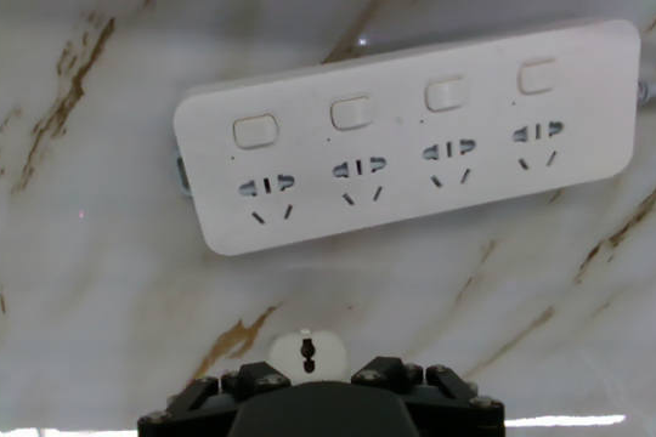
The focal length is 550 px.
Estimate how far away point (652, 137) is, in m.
0.295
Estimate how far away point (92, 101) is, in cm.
24.4
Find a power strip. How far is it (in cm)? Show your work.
Position in the image: (331, 149)
Edges: (189, 177), (637, 87)
Span in pixels = √((637 − 189)² + (177 − 87)²) = 457 px
Physical span ≈ 20.5 cm
Depth = focal length × physical span / span in pixels = 550 × 20.5 / 457 = 24.7 cm
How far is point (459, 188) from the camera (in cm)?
25.7
